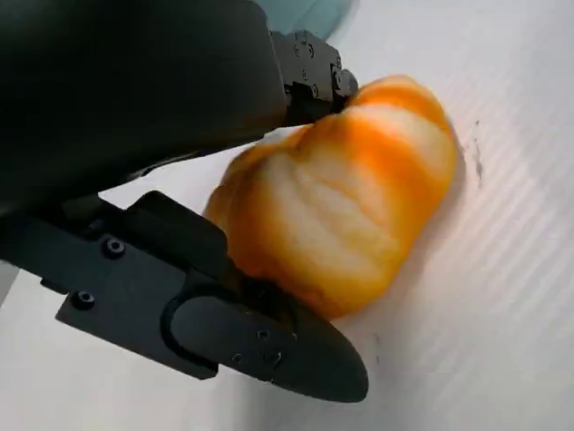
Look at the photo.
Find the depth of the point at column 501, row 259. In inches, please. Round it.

4 inches.

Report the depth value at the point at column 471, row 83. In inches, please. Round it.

6 inches.

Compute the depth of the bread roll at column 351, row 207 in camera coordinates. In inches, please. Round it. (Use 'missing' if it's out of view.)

4 inches.

